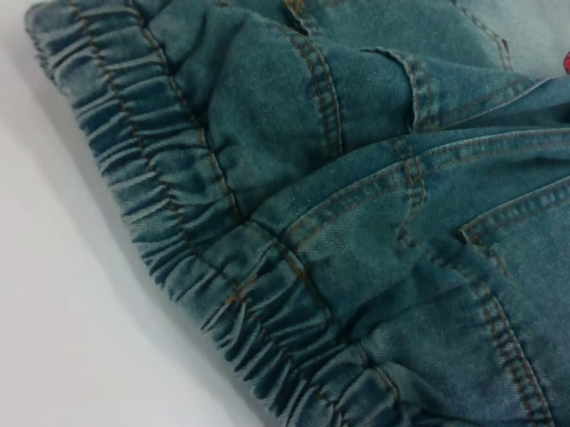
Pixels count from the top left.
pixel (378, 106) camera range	24.7 cm.
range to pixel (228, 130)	22.4 cm.
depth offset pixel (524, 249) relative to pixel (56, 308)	6.4 cm.
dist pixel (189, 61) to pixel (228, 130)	3.5 cm.
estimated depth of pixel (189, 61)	23.1 cm.
